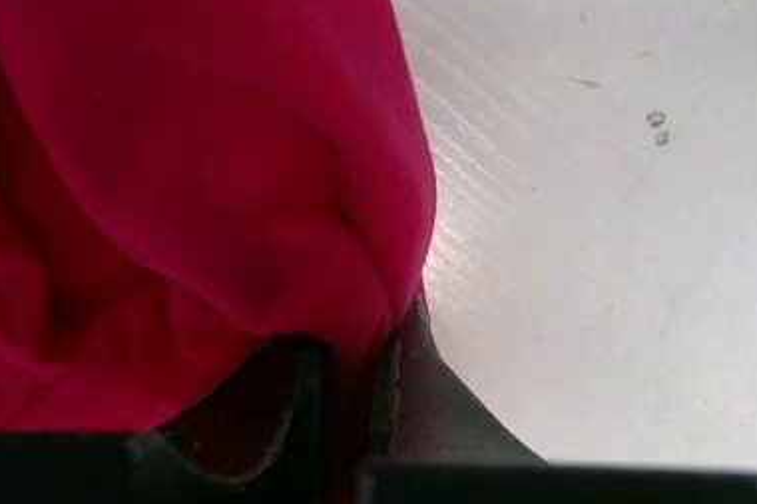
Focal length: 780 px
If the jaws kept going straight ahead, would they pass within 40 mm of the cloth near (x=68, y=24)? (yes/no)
no
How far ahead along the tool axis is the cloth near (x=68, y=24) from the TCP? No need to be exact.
7 mm
